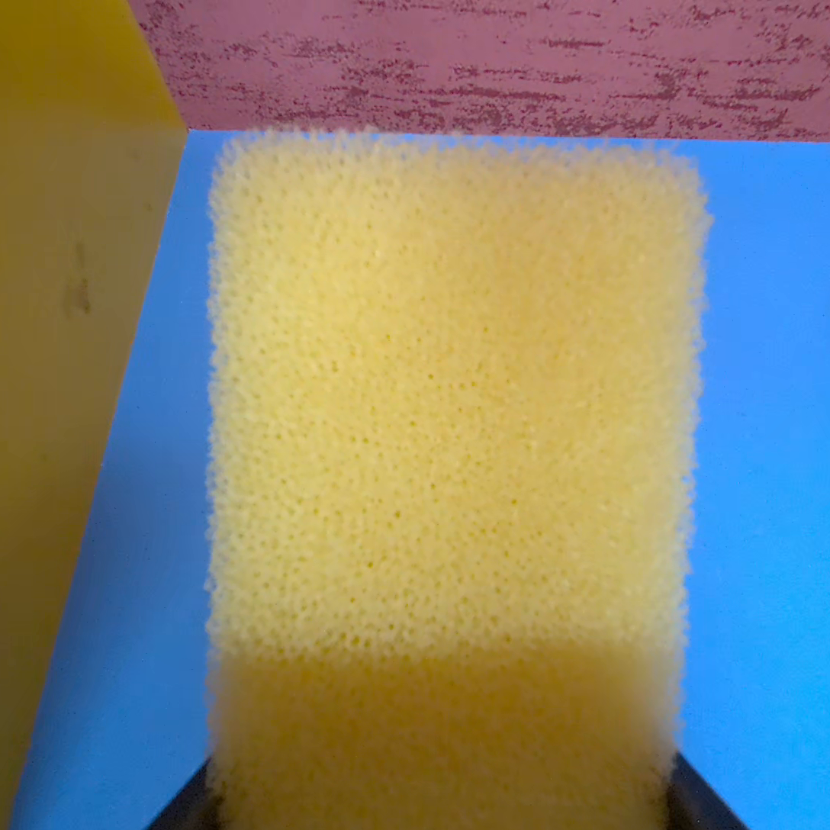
Question: How should the TCP move, along its own three axes, to reach the blue board at (825,475)?
Answer: 9.4 centimeters right, 2.6 centimeters up and 4.8 centimeters forward from the fingertips.

